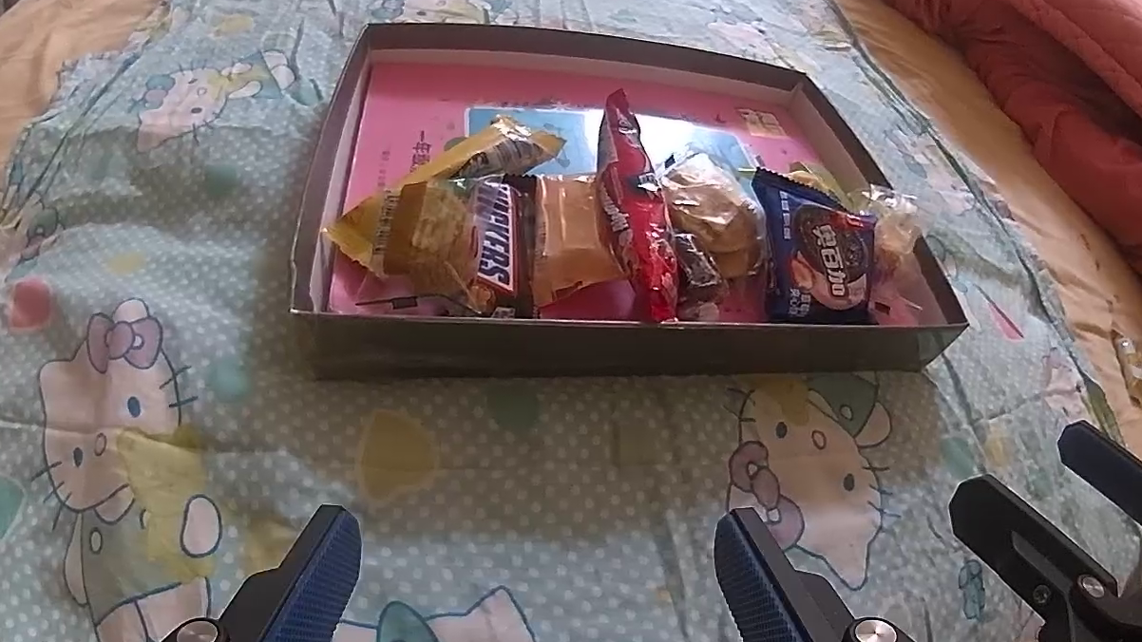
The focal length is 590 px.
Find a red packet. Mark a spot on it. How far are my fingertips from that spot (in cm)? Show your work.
Where the fingertips would meet: at (542, 514), depth ≈ 13.1 cm
Red packet: at (632, 204), depth ≈ 22.5 cm
Ahead = object depth − fingertip depth = 22.5 − 13.1 = 9.4 cm
Right of the fingertips ≈ 3.5 cm
Down from the fingertips ≈ -9.7 cm
Total distance = √(ahead² + right² + down²) = √(9.4² + 3.5² + (-9.7)²) = 14.0 cm
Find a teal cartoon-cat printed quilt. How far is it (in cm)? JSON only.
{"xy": [107, 394], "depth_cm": 17.0}
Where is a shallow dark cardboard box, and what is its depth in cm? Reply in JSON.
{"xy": [622, 349], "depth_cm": 20.9}
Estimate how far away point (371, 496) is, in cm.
18.3
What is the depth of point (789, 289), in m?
0.234
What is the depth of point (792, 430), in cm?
22.9
